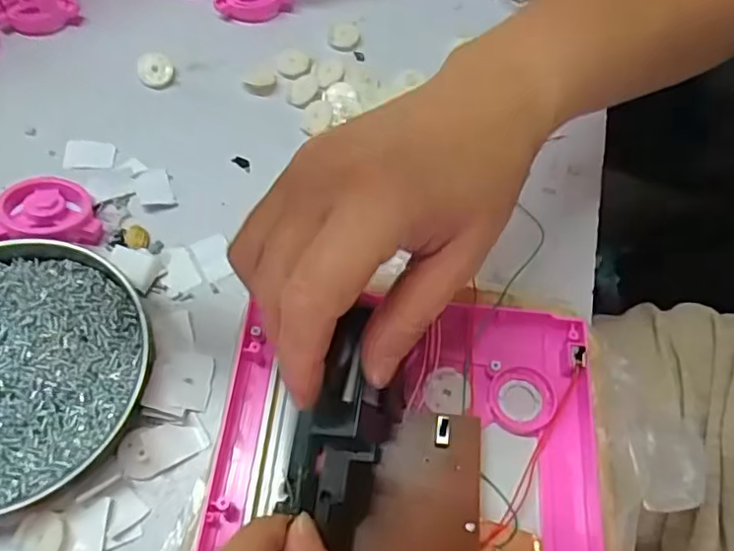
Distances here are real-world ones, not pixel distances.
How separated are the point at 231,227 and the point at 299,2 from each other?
0.665 ft

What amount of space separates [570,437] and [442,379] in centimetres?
6.3

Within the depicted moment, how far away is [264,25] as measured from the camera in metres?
0.443

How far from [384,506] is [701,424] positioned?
0.230m

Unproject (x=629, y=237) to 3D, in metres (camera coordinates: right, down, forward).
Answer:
(0.430, -0.062, 0.988)

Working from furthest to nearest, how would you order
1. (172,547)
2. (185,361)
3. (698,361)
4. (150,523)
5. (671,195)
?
(671,195)
(698,361)
(185,361)
(150,523)
(172,547)

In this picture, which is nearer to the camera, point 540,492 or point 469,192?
point 469,192

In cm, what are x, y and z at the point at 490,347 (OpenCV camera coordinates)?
(6.1, 3.5, 29.7)

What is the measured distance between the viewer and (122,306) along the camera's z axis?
0.316 m

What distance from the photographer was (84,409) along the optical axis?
296 mm

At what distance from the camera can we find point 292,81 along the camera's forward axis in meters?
0.419

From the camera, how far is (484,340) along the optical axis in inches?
11.73

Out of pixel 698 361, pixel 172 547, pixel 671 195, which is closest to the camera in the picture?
pixel 172 547

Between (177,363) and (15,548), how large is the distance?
0.345 ft

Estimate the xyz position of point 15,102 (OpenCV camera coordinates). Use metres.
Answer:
(-0.231, -0.114, 0.401)

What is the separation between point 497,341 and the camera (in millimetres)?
298

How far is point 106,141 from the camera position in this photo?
38.9 cm

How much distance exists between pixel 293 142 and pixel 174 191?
0.269 ft

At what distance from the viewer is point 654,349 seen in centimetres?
40.1

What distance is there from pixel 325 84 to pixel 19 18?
21.9cm

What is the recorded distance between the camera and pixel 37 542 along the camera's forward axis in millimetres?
276

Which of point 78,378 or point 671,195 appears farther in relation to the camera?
point 671,195

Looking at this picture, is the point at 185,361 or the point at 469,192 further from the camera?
the point at 185,361
